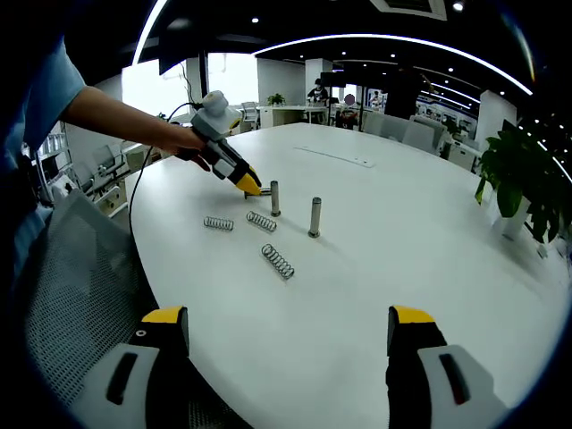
what depth is pixel column 346, row 349 at
No need to be exact. Tell me briefly.
Roughly 14cm.
Find the distance between pixel column 268, row 72 and the camera. No need to be exact. Tell me briefly.
Its depth is about 418cm.
Now find how far pixel column 306, row 298 is from pixel column 171, row 202. No need to be exact. Tell me briefly.
Roughly 35cm in a straight line.
How far is pixel column 171, row 202 from where the picture was taken? No need to be exact. Tell me briefly.
Estimated at 36cm.
Of pixel column 306, row 298 and pixel column 312, row 108, which one is farther from the camera? Tell me briefly.
Pixel column 312, row 108, I'd say.
If I drew a straight line from pixel column 312, row 108 to pixel column 301, row 202, how long would it be? No need to be exact. Tell me briefly.
Just about 364cm.
